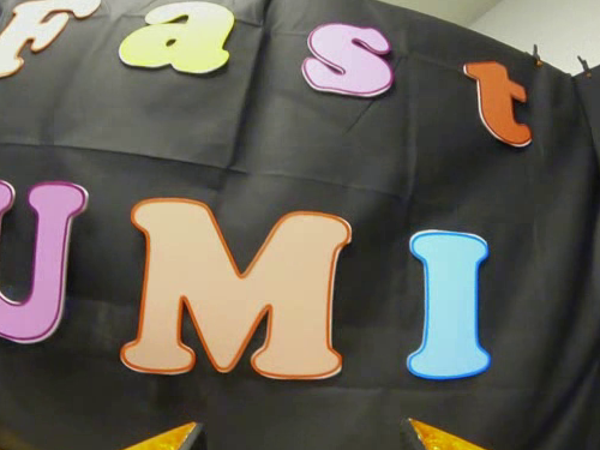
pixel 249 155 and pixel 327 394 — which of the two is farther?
pixel 249 155

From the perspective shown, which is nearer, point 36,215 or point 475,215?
point 36,215

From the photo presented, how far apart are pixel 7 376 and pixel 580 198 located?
136.7cm

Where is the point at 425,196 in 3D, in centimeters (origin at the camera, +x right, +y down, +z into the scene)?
(25.1, -6.9, 74.6)

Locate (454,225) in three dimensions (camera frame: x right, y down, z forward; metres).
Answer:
(0.311, -0.005, 0.738)

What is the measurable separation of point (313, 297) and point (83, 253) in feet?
1.354

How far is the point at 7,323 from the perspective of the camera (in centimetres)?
52.5

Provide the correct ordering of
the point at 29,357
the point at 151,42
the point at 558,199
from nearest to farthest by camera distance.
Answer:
the point at 29,357 < the point at 151,42 < the point at 558,199

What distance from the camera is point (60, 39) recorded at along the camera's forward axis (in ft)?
2.024

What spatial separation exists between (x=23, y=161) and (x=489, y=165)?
0.973 meters

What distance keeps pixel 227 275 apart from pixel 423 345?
0.376 meters

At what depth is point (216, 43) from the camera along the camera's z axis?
2.396ft

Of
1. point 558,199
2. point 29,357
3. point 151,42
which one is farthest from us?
point 558,199

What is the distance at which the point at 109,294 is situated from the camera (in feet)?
1.945

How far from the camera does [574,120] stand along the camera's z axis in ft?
3.040

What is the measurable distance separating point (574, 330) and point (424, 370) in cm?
40.8

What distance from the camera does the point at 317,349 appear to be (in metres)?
0.623

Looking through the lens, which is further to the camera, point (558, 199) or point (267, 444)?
point (558, 199)

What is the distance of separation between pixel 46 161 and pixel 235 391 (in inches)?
22.92

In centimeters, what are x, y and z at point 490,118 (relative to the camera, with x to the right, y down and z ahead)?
(47.4, -31.7, 85.8)

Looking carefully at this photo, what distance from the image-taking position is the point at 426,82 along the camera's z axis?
0.854 metres

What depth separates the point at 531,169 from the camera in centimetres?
83.0

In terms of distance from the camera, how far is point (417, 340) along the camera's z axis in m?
0.647
